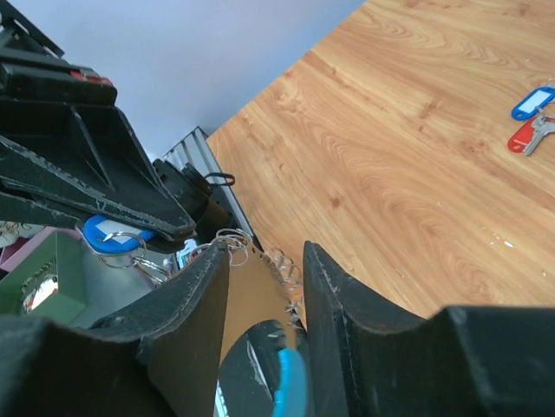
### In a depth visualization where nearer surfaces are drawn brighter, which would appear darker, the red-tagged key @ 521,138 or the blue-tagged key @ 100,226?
The red-tagged key.

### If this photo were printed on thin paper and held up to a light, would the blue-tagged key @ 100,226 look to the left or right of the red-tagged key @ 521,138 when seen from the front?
Left.

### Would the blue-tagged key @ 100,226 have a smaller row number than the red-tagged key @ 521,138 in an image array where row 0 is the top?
No.

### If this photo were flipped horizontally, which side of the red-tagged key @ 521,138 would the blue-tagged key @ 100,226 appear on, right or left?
Right.

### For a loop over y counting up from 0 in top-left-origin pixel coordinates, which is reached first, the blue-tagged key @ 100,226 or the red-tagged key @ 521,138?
The red-tagged key.

